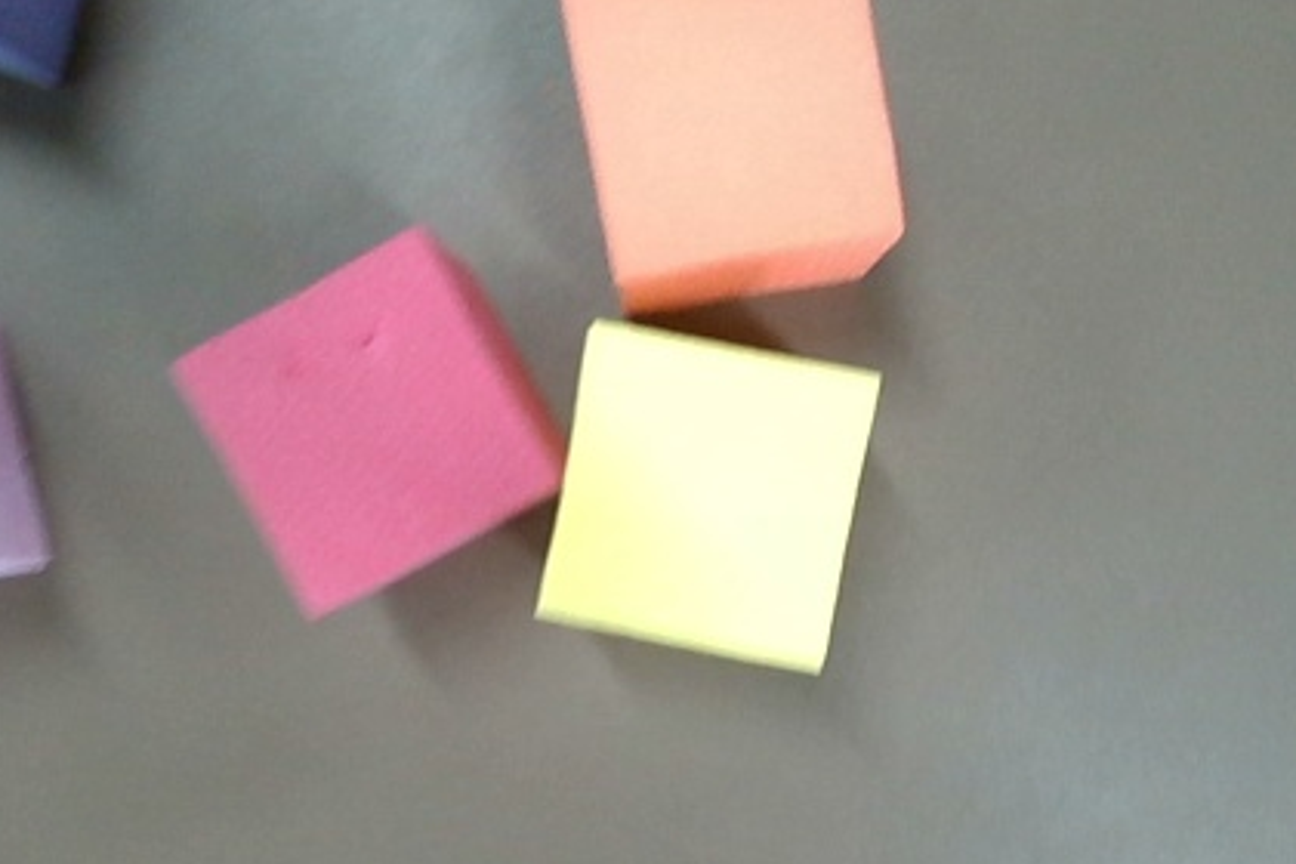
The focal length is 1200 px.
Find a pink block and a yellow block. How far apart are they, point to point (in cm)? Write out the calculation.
Pink block: at (378, 421), depth ≈ 24.5 cm
Yellow block: at (714, 461), depth ≈ 24.4 cm
Offset in the image plane ≈ 6.9 cm
Depth offset = 24.5 - 24.4 = 0.1 cm
Straight-line distance = √(offset in the image plane² + depth offset²) = √(6.9² + 0.1²) = 6.9 cm
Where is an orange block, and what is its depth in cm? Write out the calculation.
Location: (726, 66)
Opposite edges: (589, 146), (884, 94)
Apparent size = √((884 - 589)² + (146 - 94)²) = 300 px
True size ≈ 6.0 cm
Distance from the camera = focal length · true size / apparent size = 1200 · 6.0 / 300 = 24.0 cm
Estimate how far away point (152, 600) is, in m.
0.308
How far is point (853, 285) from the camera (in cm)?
30.0
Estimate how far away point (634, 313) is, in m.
0.299
